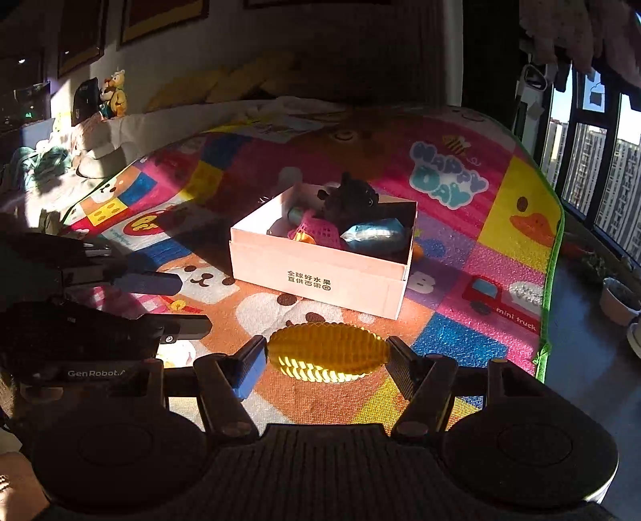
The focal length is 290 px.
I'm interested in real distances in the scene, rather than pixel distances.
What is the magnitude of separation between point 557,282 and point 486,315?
1.704 meters

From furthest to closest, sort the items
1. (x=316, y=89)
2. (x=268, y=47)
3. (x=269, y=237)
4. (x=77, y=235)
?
(x=268, y=47) → (x=316, y=89) → (x=77, y=235) → (x=269, y=237)

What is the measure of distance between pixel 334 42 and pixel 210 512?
55.67 inches

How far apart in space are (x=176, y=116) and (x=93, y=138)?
0.693 metres

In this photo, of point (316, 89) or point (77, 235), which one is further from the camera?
point (316, 89)

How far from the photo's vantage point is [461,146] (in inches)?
17.99

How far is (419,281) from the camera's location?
36.6 centimetres

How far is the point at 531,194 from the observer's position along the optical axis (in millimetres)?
430

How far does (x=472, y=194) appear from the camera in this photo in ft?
1.477

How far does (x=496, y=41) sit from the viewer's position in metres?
0.648

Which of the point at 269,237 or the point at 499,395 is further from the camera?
the point at 269,237

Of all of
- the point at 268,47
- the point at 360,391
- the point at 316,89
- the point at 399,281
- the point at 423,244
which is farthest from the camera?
the point at 268,47

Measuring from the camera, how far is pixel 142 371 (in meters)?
0.075

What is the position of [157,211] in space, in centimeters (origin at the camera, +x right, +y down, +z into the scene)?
(-33.7, -11.8, 52.7)

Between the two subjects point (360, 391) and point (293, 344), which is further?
point (360, 391)

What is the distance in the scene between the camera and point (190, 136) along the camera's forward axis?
66.6cm

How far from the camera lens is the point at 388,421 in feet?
0.678

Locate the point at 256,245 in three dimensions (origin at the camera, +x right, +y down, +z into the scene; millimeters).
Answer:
(-74, -27, 315)

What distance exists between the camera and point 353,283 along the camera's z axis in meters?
0.297

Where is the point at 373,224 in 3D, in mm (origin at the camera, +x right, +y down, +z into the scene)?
(57, -53, 346)

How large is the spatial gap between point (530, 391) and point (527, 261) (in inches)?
16.92

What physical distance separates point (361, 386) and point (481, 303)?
7.95 inches

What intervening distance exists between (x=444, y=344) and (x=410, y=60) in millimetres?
996
